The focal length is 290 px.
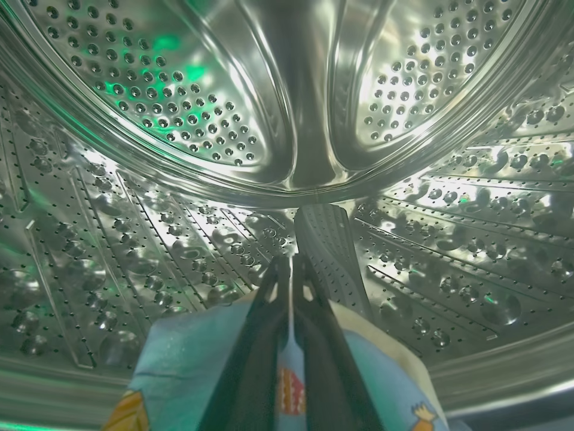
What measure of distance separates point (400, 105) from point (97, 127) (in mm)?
300

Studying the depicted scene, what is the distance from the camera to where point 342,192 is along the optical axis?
0.328 meters

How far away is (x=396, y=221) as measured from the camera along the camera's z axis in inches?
11.23

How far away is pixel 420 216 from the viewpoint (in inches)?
10.68

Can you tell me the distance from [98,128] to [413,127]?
1.019 feet

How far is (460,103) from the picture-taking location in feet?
0.892

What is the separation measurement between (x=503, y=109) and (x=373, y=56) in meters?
0.125

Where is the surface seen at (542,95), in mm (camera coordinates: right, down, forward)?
(203, -96, 221)

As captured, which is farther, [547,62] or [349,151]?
[349,151]

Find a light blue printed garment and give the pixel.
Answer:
[180,371]

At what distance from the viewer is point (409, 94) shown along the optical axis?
0.941ft

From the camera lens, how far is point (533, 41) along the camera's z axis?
22.8 centimetres

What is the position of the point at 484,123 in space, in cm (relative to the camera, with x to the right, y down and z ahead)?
(17.9, -8.4, 25.9)

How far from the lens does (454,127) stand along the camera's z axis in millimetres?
275

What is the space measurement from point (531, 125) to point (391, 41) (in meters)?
0.141

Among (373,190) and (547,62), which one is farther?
(373,190)

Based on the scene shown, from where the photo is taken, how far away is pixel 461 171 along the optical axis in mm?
261
